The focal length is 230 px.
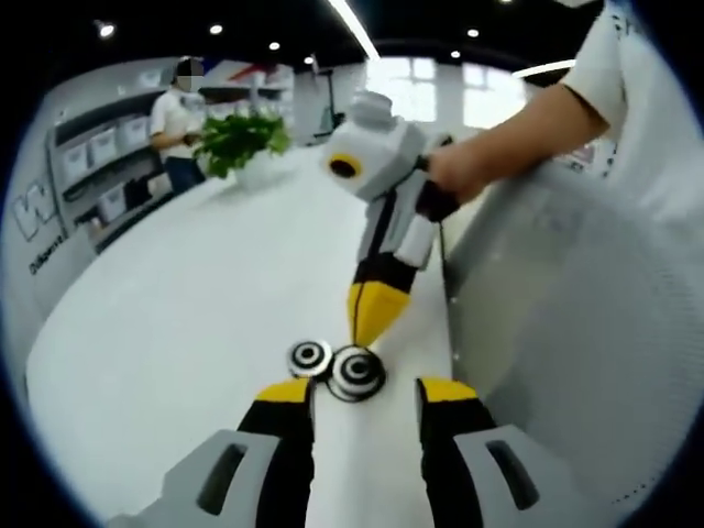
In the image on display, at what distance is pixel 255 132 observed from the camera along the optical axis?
0.602 metres

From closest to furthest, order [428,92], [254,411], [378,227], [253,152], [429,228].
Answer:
1. [254,411]
2. [429,228]
3. [378,227]
4. [253,152]
5. [428,92]

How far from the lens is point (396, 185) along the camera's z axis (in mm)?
180

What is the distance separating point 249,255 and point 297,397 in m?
0.338

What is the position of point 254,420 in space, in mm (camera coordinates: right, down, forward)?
(-38, 55, 67)

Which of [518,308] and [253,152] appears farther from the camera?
[253,152]

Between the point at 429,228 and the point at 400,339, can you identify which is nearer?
the point at 429,228

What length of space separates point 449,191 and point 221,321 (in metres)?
0.292

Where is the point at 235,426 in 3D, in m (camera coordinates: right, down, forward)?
(-0.108, 0.137, 0.152)

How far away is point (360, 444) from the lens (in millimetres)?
145

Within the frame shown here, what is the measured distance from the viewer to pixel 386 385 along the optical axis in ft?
0.613

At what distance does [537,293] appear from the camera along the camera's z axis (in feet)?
0.572

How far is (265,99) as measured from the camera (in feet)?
8.937

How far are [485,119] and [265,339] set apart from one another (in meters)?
5.151

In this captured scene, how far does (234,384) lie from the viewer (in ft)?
0.612

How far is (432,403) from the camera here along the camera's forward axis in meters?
0.080

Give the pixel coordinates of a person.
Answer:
(182, 114)

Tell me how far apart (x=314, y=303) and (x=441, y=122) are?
4838mm
